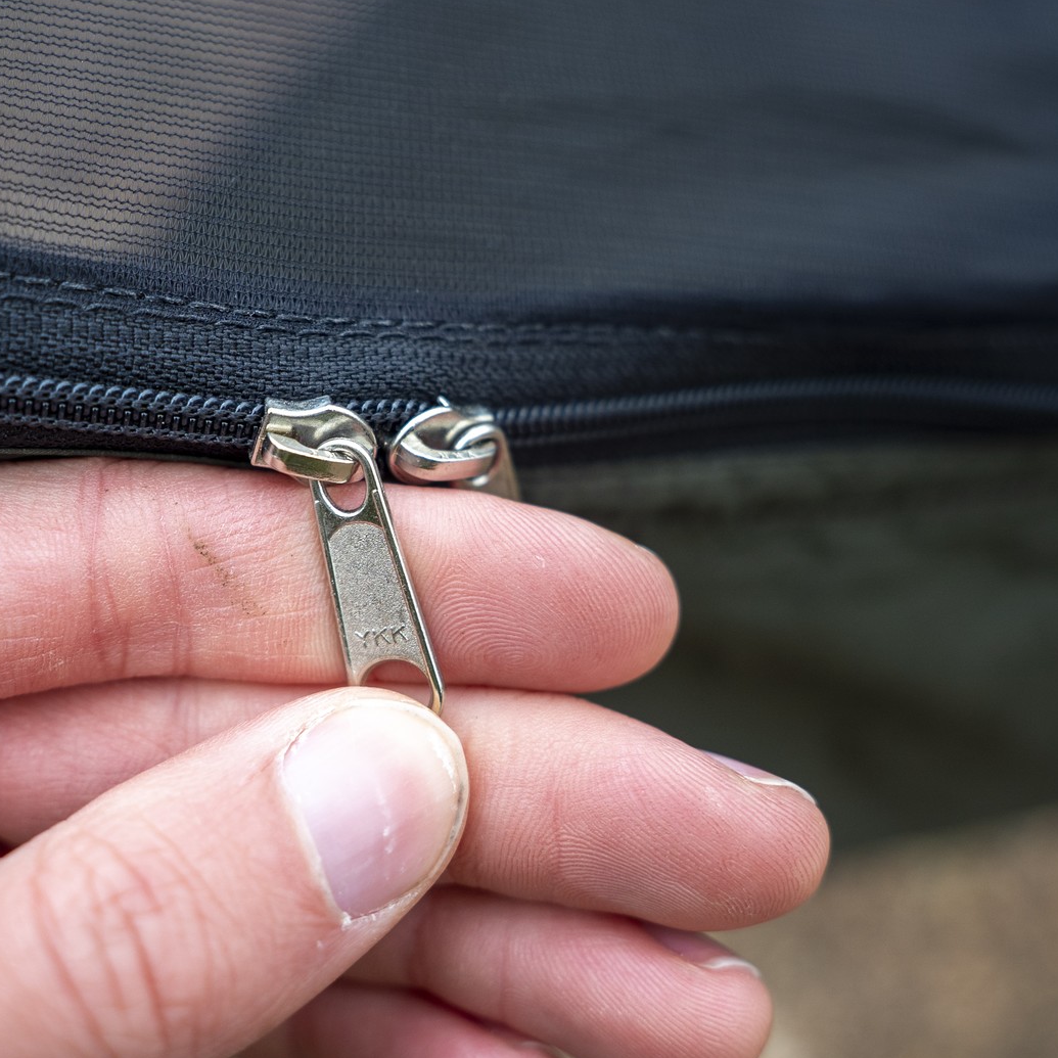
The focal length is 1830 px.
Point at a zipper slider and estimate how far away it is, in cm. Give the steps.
Pixel: (368, 522)
Edge pixels: (360, 415), (439, 713)
Size in the image = √((439 - 360)² + (713 - 415)²) = 308 px
True size ≈ 2.4 cm
Distance from the camera = focal length · true size / size in the image = 1830 · 2.4 / 308 = 14.3 cm
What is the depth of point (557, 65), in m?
0.155
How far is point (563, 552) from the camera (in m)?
0.145
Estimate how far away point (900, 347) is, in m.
0.162
